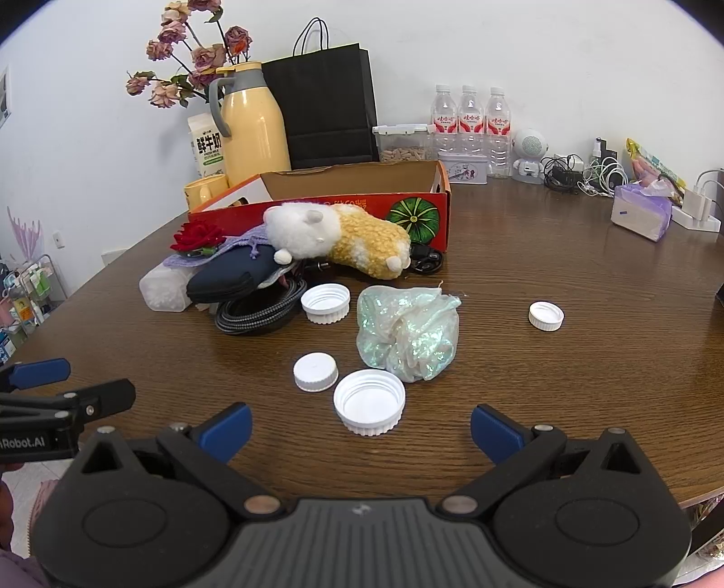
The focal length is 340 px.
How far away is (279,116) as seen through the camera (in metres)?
0.571

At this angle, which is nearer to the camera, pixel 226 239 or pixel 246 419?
pixel 246 419

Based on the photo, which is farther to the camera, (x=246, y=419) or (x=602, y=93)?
(x=602, y=93)

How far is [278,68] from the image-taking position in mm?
581

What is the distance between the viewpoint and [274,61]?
0.571 metres

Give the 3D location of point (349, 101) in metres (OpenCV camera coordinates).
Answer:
(-0.029, -0.478, 0.596)

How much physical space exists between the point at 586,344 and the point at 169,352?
351 mm

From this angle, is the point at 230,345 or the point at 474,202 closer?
the point at 230,345

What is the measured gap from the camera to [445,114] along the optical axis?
0.632 metres

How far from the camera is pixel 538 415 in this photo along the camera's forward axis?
0.588 feet

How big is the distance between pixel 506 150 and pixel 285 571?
830 mm

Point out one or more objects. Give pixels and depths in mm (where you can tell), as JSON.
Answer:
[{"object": "large white ribbed cap", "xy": [369, 400], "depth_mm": 187}, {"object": "braided cable coil", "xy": [257, 314]}]

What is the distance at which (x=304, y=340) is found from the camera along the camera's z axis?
0.260 meters

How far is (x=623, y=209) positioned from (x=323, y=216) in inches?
19.63

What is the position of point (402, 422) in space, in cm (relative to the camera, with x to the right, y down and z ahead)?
(2.2, 5.6, 18.9)

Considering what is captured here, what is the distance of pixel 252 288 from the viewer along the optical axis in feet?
0.847

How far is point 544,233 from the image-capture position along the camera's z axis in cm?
40.6

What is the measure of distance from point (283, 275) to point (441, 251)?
17.5 centimetres
